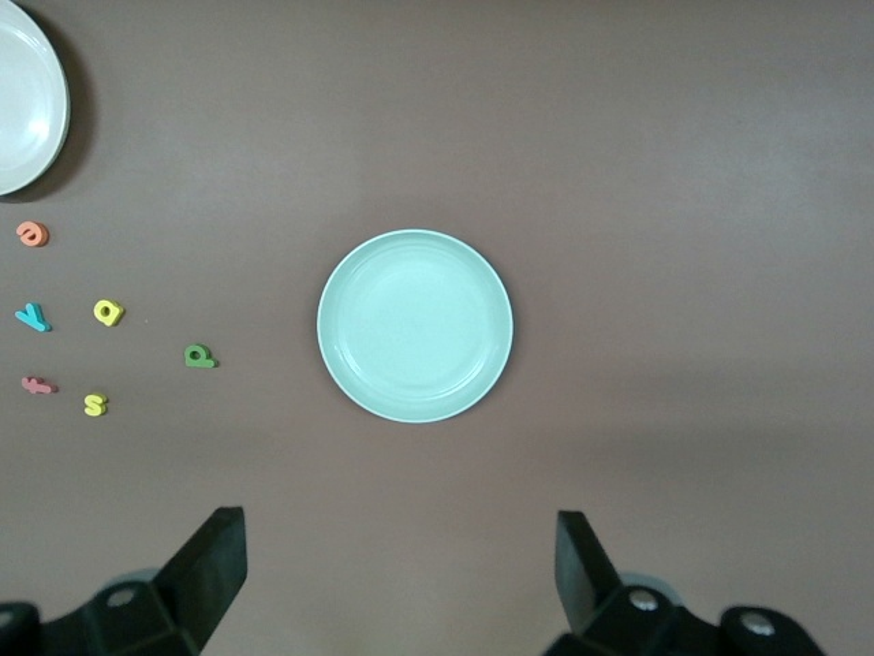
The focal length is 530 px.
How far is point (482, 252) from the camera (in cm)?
54.4
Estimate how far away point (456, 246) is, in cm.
52.4
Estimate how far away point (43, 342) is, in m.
0.580
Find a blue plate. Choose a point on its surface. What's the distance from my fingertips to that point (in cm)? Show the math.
Where the fingertips would meet: at (405, 522), depth ≈ 16.4 cm
Blue plate: at (414, 308), depth ≈ 55.0 cm
Forward = object depth − fingertip depth = 55.0 − 16.4 = 38.6 cm
Right of the fingertips ≈ -1.6 cm
Down from the fingertips ≈ -8.3 cm
Total distance = √(forward² + right² + down²) = √(38.6² + (-1.6)² + (-8.3)²) = 39.5 cm
